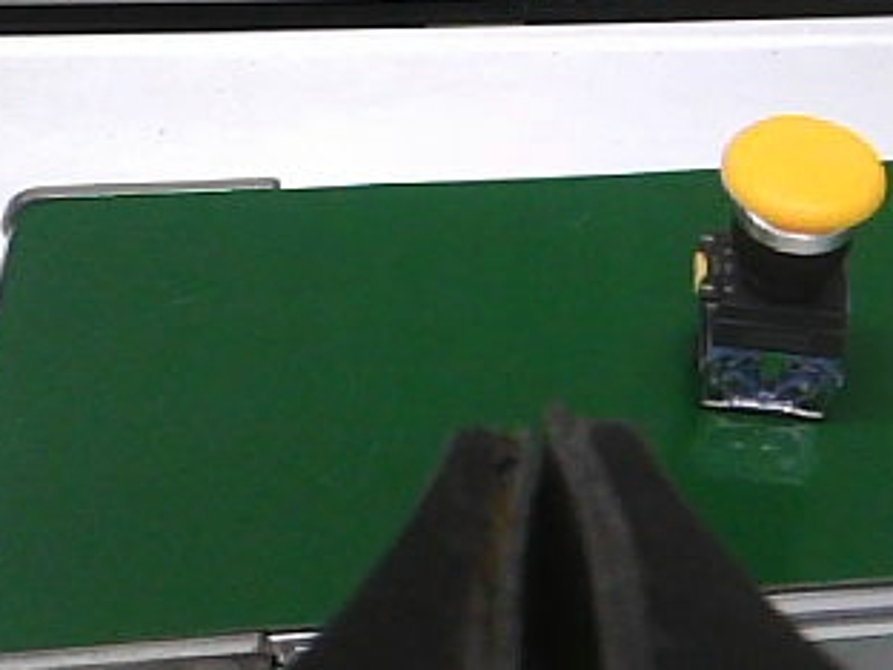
1. I'm curious how wide the yellow button at x=799, y=173 is. A rough figure will do.
Something like 0.04 meters.
